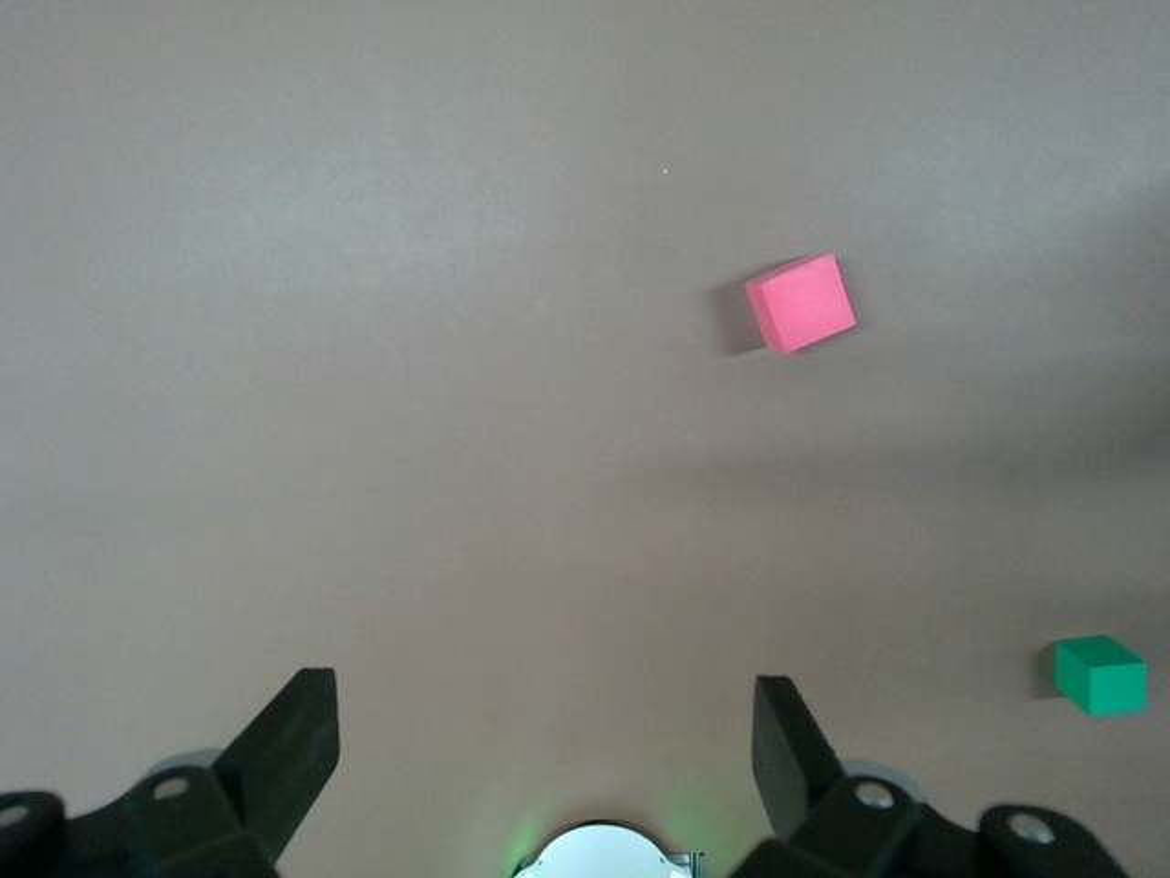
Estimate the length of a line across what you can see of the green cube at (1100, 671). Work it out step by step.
Actual span ≈ 7.2 cm
Edges: (1100, 637), (1100, 716)
Span in pixels = 716 - 637 = 79 px
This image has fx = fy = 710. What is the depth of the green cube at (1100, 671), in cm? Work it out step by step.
Depth = focal length * actual span / span in pixels = 710 * 7.2 / 79 = 64.7 cm
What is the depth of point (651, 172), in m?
0.584
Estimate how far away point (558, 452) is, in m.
0.640
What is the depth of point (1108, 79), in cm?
56.4
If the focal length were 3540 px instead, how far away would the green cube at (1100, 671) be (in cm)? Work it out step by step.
Depth = focal length * actual span / span in pixels = 3540 * 7.2 / 79 = 322.6 cm
